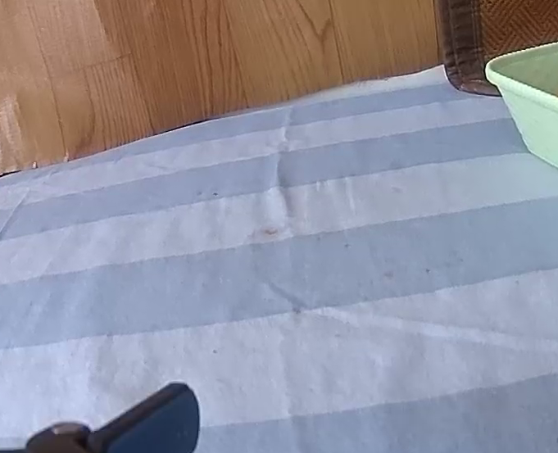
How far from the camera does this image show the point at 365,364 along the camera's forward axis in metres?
0.233

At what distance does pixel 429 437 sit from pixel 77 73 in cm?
46.5

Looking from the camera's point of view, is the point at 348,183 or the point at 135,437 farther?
the point at 348,183

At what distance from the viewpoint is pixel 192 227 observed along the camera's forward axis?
0.360 metres

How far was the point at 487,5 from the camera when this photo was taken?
19.17 inches

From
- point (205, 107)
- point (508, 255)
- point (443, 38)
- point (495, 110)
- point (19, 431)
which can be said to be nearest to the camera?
point (19, 431)

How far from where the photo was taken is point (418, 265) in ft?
0.917

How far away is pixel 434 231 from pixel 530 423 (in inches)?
5.08

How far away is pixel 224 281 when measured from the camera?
0.999 ft

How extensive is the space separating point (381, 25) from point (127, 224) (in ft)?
0.931

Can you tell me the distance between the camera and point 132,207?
0.409 meters

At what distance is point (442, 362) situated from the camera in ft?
0.730

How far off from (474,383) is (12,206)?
398 mm

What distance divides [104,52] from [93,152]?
96 mm

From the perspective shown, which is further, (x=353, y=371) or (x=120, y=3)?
(x=120, y=3)

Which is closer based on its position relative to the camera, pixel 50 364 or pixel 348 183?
pixel 50 364

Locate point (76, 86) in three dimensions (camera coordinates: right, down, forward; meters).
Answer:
(-0.192, -0.129, 0.538)

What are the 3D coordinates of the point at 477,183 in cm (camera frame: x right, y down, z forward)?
(11.1, -2.5, 33.2)

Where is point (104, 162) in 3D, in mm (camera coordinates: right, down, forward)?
(-153, -55, 514)

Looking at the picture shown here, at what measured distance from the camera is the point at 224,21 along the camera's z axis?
51.5 centimetres

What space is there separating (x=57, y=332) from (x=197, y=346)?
0.086 meters

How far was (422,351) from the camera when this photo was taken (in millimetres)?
231

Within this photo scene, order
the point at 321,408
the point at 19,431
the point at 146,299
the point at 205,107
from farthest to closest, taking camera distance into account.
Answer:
1. the point at 205,107
2. the point at 146,299
3. the point at 19,431
4. the point at 321,408
